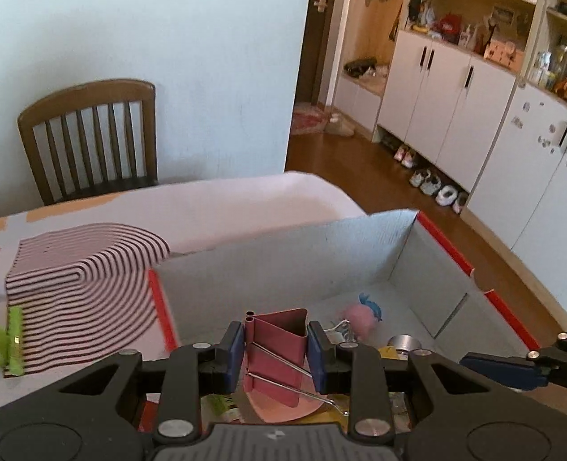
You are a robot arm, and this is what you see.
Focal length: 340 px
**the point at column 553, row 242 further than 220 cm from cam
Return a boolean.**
false

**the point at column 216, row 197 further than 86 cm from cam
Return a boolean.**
false

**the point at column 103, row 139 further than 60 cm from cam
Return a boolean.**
true

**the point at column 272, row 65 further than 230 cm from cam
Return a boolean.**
false

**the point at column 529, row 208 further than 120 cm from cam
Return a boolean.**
true

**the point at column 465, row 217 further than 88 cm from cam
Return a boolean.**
true

